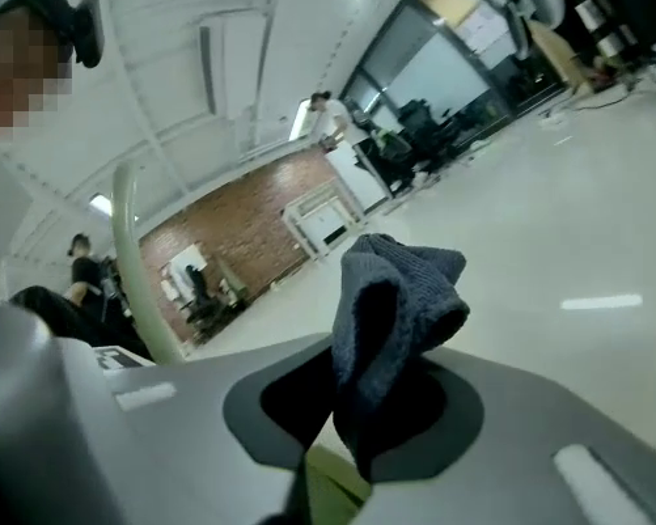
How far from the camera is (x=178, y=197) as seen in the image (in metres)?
3.769

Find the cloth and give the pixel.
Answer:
(389,304)

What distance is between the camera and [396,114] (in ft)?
9.419

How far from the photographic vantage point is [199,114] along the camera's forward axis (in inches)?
93.54

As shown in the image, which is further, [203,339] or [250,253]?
[250,253]

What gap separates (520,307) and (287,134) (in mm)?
5222

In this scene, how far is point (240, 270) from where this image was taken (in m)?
3.970

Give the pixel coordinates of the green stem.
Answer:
[128,262]

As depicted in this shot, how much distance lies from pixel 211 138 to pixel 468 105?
4256 millimetres

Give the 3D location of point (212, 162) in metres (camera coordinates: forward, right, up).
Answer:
(3.612, -2.445, 1.967)

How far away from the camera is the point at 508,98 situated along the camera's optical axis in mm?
1384

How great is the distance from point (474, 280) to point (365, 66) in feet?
14.312

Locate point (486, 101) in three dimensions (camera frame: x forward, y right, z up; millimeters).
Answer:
(1640, 2088, 2188)

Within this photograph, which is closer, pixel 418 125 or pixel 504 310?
pixel 504 310

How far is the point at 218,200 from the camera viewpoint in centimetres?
408.1

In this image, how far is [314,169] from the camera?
478.6 cm

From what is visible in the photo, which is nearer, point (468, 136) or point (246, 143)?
point (468, 136)

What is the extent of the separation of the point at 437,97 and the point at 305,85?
243.3 cm

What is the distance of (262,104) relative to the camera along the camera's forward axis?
2.838 meters
